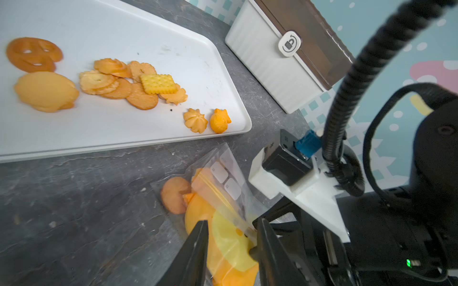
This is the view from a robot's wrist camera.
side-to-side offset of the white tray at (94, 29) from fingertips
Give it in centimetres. 20.4 cm to the left, more or less.
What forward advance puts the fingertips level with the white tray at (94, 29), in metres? About 0.220 m.
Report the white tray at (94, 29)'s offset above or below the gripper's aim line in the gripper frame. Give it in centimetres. The gripper should go 11.7 cm up.
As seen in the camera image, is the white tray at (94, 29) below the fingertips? No.
